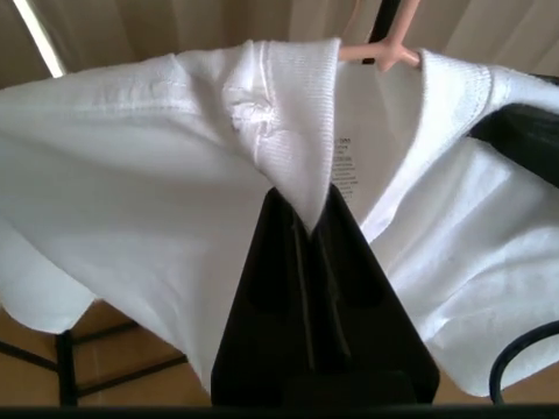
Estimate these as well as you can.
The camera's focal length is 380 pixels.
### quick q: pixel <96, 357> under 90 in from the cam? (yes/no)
Yes

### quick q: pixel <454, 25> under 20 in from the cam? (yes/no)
No

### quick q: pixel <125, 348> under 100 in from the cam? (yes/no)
Yes

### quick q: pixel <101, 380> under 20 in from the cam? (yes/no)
No

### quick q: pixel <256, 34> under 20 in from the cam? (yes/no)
No

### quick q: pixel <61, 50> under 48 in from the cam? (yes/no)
Yes

